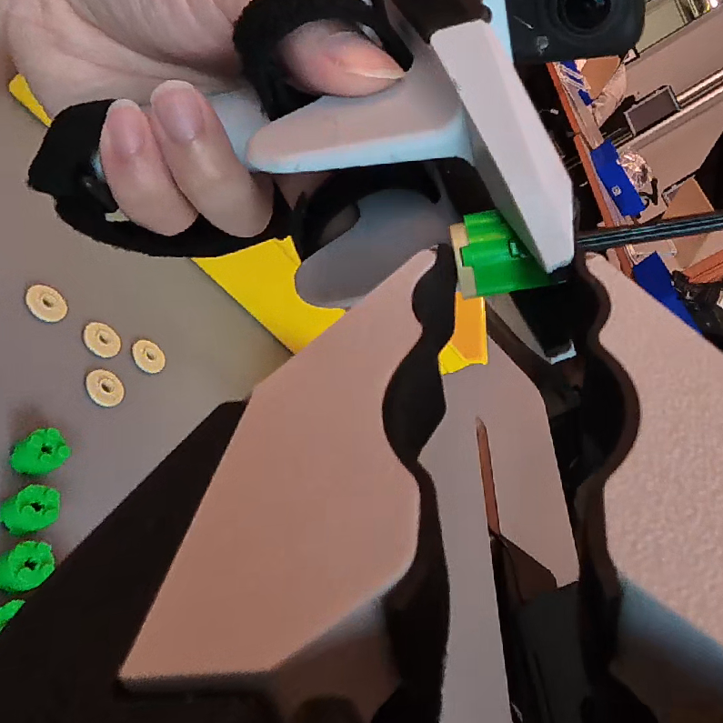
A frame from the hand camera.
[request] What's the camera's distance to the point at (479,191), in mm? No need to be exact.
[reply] approximately 181 millimeters
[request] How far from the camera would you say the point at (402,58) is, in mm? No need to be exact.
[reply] approximately 172 millimeters
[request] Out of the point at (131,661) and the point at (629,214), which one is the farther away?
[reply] the point at (629,214)
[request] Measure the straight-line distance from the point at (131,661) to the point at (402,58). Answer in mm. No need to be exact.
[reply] approximately 143 millimeters
